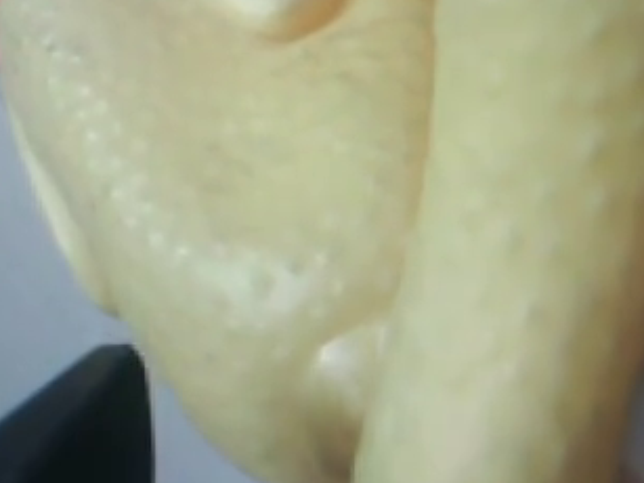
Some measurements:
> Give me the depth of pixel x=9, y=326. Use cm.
27.6 centimetres
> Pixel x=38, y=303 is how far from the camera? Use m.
0.270 metres
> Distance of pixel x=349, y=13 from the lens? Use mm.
165 millimetres
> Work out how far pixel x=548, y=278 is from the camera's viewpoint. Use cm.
10.3 centimetres
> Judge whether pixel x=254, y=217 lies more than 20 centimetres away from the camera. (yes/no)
no
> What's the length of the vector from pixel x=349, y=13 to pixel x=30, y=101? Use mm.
58 millimetres
